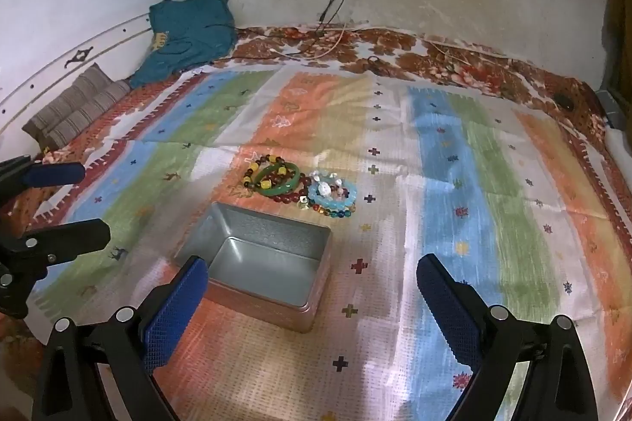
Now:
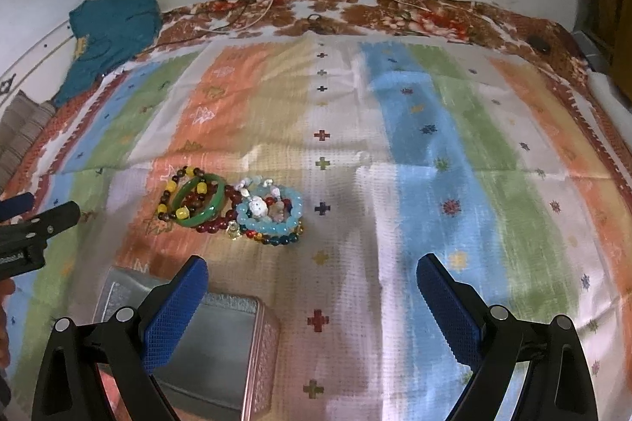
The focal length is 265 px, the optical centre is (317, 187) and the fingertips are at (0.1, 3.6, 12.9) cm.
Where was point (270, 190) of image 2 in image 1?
[334, 180]
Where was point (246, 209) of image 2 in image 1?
[316, 189]
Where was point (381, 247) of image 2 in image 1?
[408, 228]
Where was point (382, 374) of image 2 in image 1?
[399, 309]
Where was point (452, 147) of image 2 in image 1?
[468, 173]
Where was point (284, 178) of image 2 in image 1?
[344, 175]
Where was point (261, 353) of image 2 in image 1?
[320, 281]
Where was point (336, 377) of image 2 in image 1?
[367, 303]
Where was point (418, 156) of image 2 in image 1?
[441, 175]
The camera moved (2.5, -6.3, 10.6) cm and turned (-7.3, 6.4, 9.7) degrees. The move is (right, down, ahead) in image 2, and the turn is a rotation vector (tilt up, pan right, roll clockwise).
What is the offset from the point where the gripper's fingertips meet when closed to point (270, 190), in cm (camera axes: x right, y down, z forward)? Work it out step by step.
Match in image 1: (334, 180)
Lens distortion: small
Corrected for the turn = (334, 180) rotated by (7.3, -6.4, -9.7) degrees = (300, 146)
Shift in y = 146 - 190 = -44 px
Pixels from centre = 146 - 187 = -41 px
Depth = (focal length * move down - pixels from centre * move ahead) / shift = (265 * (-6.3) - (-41) * 10.6) / (-44) = (-1669.5 - (-434.6)) / (-44) = -1234.9 / (-44) = 28.1 cm
Right of the camera = (x - centre x) * depth / focal length = (270 - 317) * 28.1 / 265 = -5.0 cm
Down from the camera = (y - centre y) * depth / focal length = (190 - 187) * 28.1 / 265 = 0.3 cm
Offset = (right, down, depth) - fingertips = (-5.0, 0.3, 28.1) - (0.1, 3.6, 12.9) = (-5.1, -3.3, 15.2) cm
Between the fingers? no
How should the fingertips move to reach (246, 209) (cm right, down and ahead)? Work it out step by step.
Match in image 1: (316, 189)
Lens distortion: small
Corrected for the turn = (316, 189) rotated by (7.3, -6.4, -9.7) degrees = (284, 158)
Shift in y = 158 - 209 = -51 px
Pixels from centre = 158 - 187 = -29 px
Depth = (focal length * move down - pixels from centre * move ahead) / shift = (265 * (-6.3) - (-29) * 10.6) / (-51) = (-1669.5 - (-307.4)) / (-51) = -1362.1 / (-51) = 26.7 cm
Right of the camera: about -7.3 cm
Down from the camera: about 2.3 cm
Offset = (right, down, depth) - fingertips = (-7.3, 2.3, 26.7) - (0.1, 3.6, 12.9) = (-7.4, -1.3, 13.8) cm
Between the fingers? no
